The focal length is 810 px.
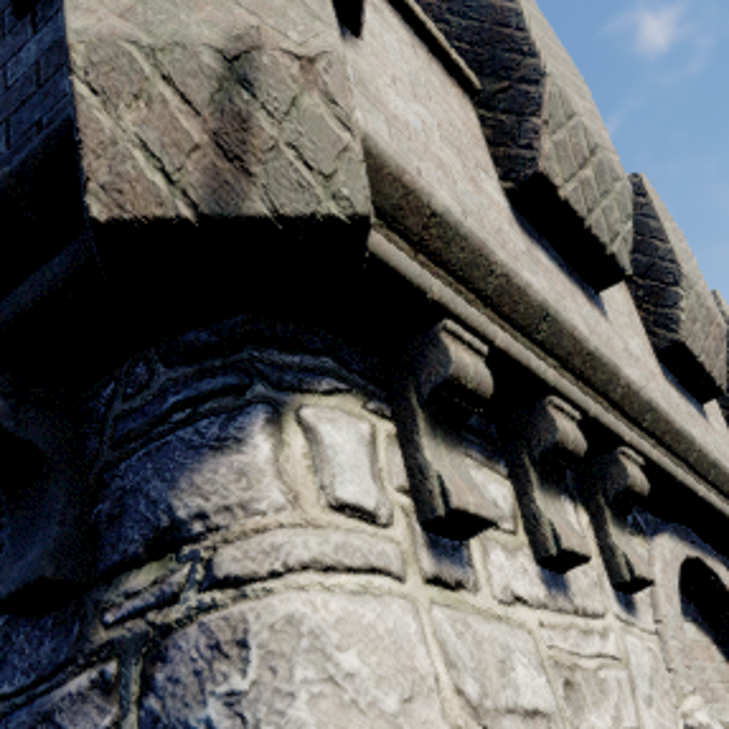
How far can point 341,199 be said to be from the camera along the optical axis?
9.72ft

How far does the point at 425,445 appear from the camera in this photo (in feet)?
11.1

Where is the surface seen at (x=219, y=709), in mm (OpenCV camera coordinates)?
(-439, 1078, 2529)

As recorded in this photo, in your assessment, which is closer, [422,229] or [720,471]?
[422,229]

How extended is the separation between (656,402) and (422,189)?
9.28ft

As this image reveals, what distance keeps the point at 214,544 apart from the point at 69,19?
1753 mm

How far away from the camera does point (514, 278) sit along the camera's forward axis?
4.07 metres

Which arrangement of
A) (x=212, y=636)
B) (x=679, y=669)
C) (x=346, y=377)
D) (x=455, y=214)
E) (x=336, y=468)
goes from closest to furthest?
1. (x=212, y=636)
2. (x=336, y=468)
3. (x=346, y=377)
4. (x=455, y=214)
5. (x=679, y=669)

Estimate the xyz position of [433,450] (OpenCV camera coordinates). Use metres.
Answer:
(0.30, 0.37, 3.38)

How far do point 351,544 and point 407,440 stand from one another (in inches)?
26.9

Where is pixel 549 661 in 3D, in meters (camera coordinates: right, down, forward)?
(0.85, 1.38, 3.53)

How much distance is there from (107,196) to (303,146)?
0.65m

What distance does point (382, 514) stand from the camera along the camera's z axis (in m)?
3.08

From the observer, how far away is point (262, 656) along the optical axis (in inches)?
101

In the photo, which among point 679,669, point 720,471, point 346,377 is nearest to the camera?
point 346,377

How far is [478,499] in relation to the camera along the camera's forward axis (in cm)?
334

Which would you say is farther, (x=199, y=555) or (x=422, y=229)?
(x=422, y=229)

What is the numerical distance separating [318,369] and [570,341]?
183 cm

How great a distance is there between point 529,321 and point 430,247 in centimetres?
87

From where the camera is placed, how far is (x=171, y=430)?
10.3 feet

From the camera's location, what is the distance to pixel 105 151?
290cm

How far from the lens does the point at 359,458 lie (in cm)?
316

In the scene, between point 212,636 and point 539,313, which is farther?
point 539,313
